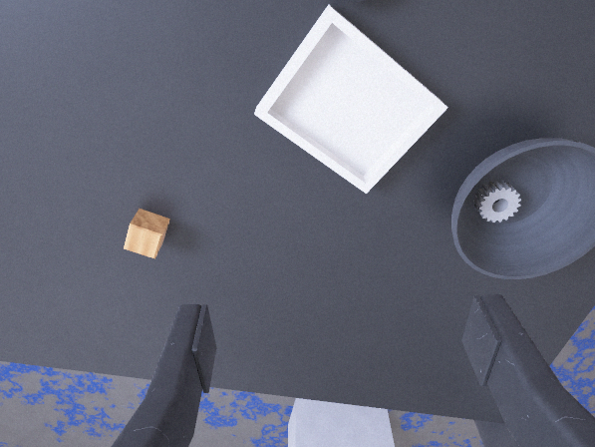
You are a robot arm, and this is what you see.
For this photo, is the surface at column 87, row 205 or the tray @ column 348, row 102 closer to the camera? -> the tray @ column 348, row 102
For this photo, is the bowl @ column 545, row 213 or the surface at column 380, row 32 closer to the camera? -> the surface at column 380, row 32
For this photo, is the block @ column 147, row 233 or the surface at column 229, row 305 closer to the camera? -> the block @ column 147, row 233
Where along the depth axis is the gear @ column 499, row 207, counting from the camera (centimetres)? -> 32.8 cm
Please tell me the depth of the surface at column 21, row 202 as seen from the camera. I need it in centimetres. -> 33.8 cm
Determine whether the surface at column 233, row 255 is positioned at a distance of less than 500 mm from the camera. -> yes
